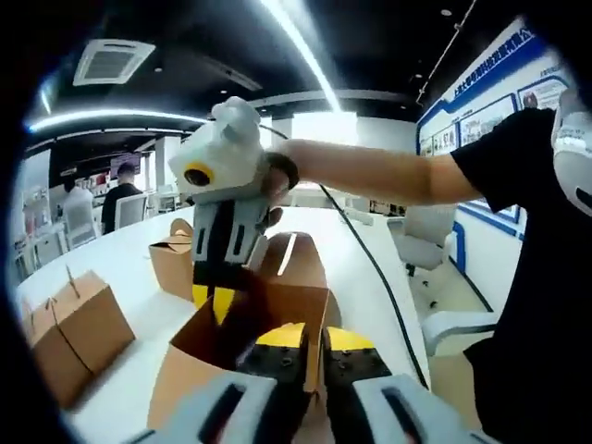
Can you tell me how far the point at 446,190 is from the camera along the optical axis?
0.236 m

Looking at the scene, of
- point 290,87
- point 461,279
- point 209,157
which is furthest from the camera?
point 290,87

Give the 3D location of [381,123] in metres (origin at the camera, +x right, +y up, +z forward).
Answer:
(1.529, 2.447, 3.469)

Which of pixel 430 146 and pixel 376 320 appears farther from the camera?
pixel 430 146

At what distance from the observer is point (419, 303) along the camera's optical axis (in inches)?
52.59

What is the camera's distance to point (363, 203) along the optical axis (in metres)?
2.420

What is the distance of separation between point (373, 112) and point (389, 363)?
14.770 feet

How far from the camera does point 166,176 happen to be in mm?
3958

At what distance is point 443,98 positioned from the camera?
166.6 centimetres

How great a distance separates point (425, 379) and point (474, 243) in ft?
6.749

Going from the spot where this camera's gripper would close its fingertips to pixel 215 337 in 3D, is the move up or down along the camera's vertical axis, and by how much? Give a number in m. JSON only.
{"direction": "down", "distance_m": 0.035}

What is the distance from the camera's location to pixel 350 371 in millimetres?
66

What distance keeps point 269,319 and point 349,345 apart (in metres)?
0.113

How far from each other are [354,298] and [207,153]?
10.47 inches

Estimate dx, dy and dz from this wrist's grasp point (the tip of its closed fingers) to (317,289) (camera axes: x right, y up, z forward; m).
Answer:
(0.009, 0.005, 0.041)

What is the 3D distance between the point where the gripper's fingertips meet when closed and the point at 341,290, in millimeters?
188

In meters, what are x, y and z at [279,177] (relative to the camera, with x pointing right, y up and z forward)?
(-0.032, 0.063, 0.195)

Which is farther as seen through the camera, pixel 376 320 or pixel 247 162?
pixel 376 320

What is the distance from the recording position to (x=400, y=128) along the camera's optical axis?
11.017ft

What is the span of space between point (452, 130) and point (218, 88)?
12.454 feet

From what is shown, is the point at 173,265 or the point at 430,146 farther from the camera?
the point at 430,146

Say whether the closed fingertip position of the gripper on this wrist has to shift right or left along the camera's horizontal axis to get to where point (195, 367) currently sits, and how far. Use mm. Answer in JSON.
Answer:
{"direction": "left", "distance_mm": 56}

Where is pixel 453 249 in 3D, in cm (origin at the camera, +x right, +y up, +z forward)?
(178.7, -14.3, 195.4)

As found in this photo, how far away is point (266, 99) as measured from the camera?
334.7cm

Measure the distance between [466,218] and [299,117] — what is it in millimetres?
3971

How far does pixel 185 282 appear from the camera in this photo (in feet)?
0.777

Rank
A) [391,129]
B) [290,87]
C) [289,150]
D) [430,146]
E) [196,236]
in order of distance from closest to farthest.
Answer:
[196,236], [289,150], [430,146], [290,87], [391,129]
